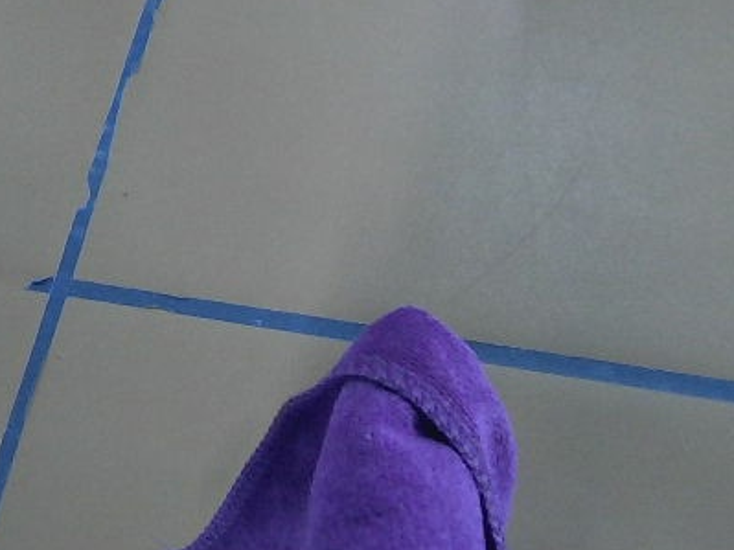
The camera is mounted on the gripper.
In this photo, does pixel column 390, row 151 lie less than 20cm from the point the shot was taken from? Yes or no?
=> No
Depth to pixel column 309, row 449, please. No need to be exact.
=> 22cm from the camera.
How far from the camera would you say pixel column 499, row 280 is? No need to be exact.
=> Close to 42cm.
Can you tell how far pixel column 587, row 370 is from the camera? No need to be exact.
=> Looks like 40cm.
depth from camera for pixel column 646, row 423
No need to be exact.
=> 39cm from the camera.
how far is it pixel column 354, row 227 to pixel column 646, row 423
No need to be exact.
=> I'd say 17cm.
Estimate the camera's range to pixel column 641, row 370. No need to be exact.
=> 40cm.
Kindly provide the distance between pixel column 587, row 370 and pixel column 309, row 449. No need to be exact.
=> I'd say 21cm.
